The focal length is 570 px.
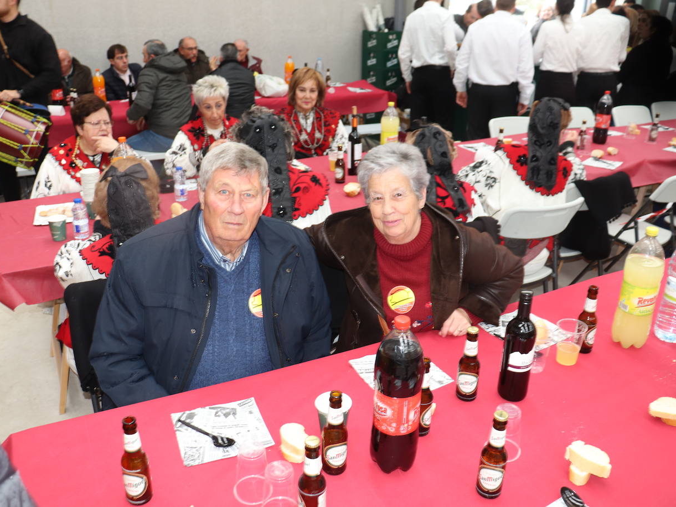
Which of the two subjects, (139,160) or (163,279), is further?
(139,160)

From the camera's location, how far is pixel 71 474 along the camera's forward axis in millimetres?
1266

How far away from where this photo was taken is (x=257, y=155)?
191 cm

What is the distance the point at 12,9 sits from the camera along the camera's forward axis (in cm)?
453

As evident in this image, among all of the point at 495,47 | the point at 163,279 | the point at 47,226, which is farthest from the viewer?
the point at 495,47

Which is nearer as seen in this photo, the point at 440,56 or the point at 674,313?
the point at 674,313

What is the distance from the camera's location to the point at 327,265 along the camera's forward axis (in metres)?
2.17

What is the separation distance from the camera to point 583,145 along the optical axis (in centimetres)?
453

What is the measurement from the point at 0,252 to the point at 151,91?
2.84 meters

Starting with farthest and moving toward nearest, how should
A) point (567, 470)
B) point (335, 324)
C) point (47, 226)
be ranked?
point (47, 226), point (335, 324), point (567, 470)

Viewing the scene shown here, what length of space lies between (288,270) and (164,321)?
0.43 metres

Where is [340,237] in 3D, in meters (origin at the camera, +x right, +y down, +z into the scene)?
(0.01, -0.06, 2.01)

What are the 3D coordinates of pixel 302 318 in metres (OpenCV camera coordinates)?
(-0.12, 0.22, 1.94)

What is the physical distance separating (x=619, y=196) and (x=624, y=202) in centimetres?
7

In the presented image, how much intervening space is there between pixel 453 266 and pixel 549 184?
1590mm

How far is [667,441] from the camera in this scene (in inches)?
56.1

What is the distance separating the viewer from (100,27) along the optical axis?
23.8 ft

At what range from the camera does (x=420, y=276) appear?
2.02 meters

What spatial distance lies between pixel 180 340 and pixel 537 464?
1074 mm

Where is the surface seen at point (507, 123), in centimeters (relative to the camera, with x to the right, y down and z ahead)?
(156, -120, 525)

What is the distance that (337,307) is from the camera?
2.32 meters

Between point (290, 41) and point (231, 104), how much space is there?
3.78 meters

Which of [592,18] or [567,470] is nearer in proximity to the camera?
[567,470]
